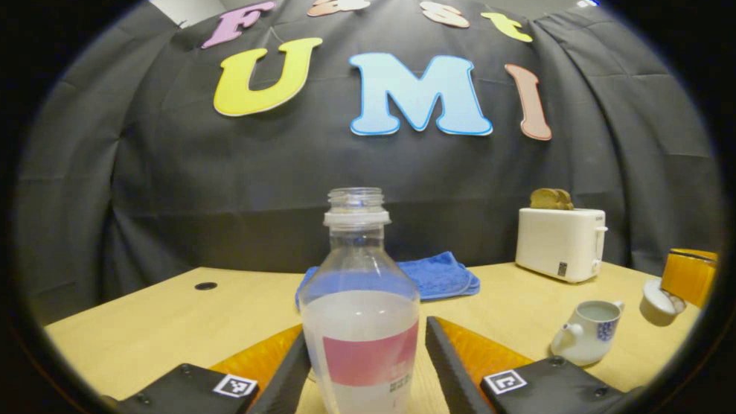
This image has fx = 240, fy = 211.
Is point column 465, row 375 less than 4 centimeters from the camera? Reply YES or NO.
NO
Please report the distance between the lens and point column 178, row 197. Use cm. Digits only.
53.4
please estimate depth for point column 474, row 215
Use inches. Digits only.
22.3
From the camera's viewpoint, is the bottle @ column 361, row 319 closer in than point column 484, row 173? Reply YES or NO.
YES
